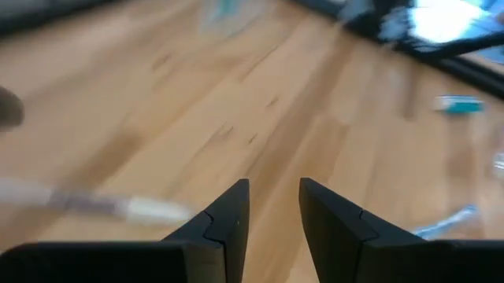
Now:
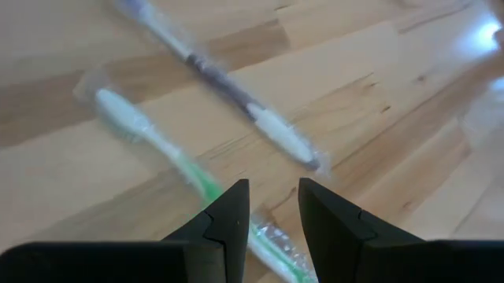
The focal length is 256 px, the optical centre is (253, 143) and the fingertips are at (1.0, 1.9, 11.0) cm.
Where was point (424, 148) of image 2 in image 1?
[302, 149]
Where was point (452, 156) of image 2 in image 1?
[332, 141]
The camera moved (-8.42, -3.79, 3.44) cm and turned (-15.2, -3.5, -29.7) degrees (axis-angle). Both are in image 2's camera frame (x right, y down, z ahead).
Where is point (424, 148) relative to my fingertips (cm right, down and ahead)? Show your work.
In image 1: (302, 149)
Lens distortion: small
With the camera's turn undone = (302, 149) rotated by (15.2, 3.5, 29.7) degrees = (327, 111)
Disparity in x = 327 - 424 = -97 px
Pixels from centre = 327 - 253 = 74 px
Depth = (focal length · move right - pixels from centre · move ahead) / disparity = (256 · (-8.42) - 74 · 3.44) / (-97) = (-2155.52 - 254.56) / (-97) = -2410.08 / (-97) = 24.8 cm
Right of the camera ≈ 16.7 cm
Down from the camera ≈ 0.5 cm
Offset = (right, down, depth) - fingertips = (16.7, 0.5, 24.8) - (1.0, 1.9, 11.0) = (15.7, -1.4, 13.8) cm
Between the fingers? no
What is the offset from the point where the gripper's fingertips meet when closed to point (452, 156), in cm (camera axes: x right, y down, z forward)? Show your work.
In image 1: (332, 141)
Lens distortion: small
With the camera's turn undone = (332, 141) rotated by (15.2, 3.5, 29.7) degrees = (358, 120)
Disparity in x = 358 - 452 = -94 px
Pixels from centre = 358 - 253 = 105 px
Depth = (focal length · move right - pixels from centre · move ahead) / disparity = (256 · (-8.42) - 105 · 3.44) / (-94) = (-2155.52 - 361.2) / (-94) = -2516.72 / (-94) = 26.8 cm
Right of the camera ≈ 21.1 cm
Down from the camera ≈ 1.4 cm
Offset = (right, down, depth) - fingertips = (21.1, 1.4, 26.8) - (1.0, 1.9, 11.0) = (20.1, -0.5, 15.8) cm
Between the fingers? no
